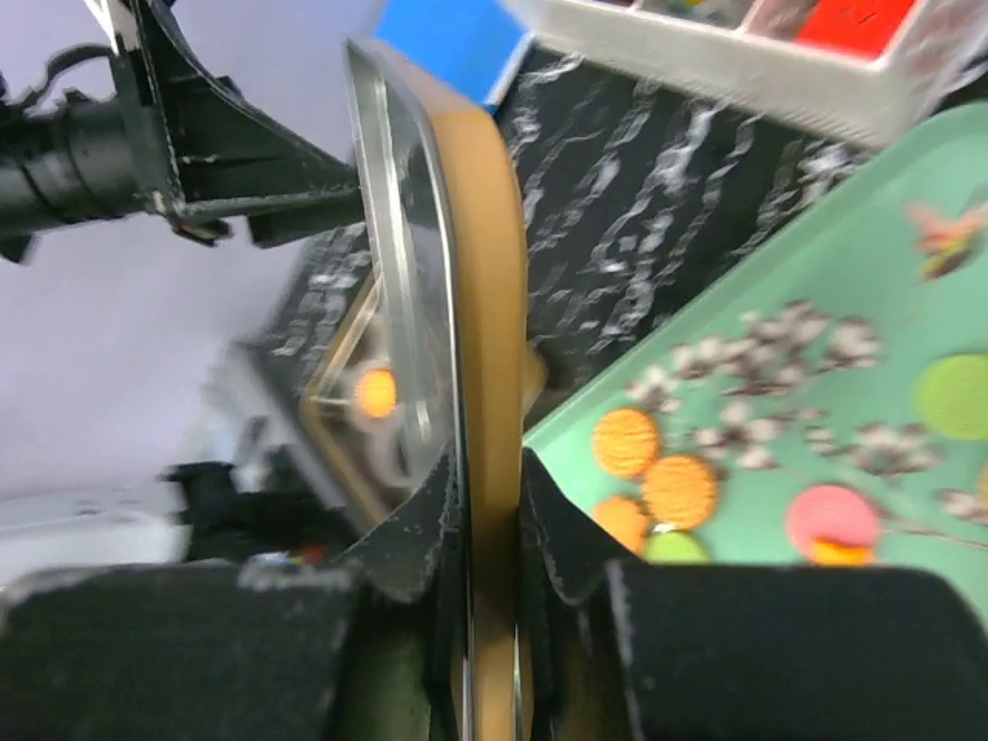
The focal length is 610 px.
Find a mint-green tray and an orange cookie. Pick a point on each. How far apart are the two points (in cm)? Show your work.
Mint-green tray: at (845, 261), depth ≈ 35.9 cm
Orange cookie: at (625, 436), depth ≈ 41.8 cm
Gap across the image ≈ 16.3 cm
Depth gap = 41.8 − 35.9 = 5.9 cm
Total distance = √(gap across the image² + depth gap²) = √(16.3² + 5.9²) = 17.3 cm
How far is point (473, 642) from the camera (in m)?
0.10
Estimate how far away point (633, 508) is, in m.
0.41
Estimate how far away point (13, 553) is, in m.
0.43
